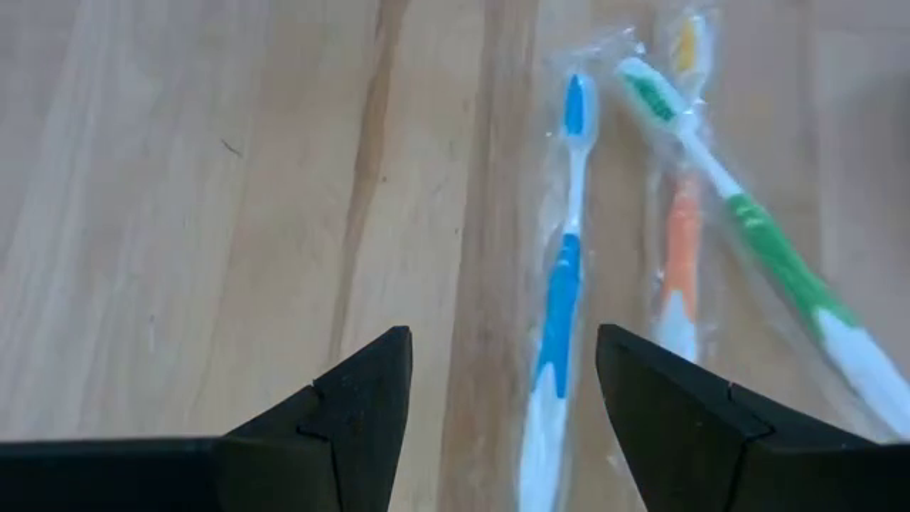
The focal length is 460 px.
[request] Setting something down next to the green-handled toothbrush at pixel column 863, row 363 but not between the blue toothbrush at pixel column 548, row 403 and the green-handled toothbrush at pixel column 863, row 363, which side of the green-handled toothbrush at pixel column 863, row 363 should it go, left or right?
[reply] right
[request] Suppose a hand presses on the camera-view right side of the green-handled toothbrush at pixel column 863, row 363 and shoves it sideways; will the green-handled toothbrush at pixel column 863, row 363 go toward the gripper or away from the gripper?
[reply] toward the gripper
